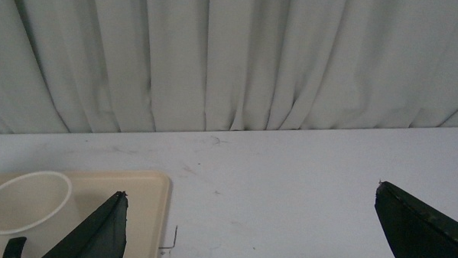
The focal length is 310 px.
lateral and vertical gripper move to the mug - 0.228 meters to the left, then 0.202 meters down
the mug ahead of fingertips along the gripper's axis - 0.192 meters
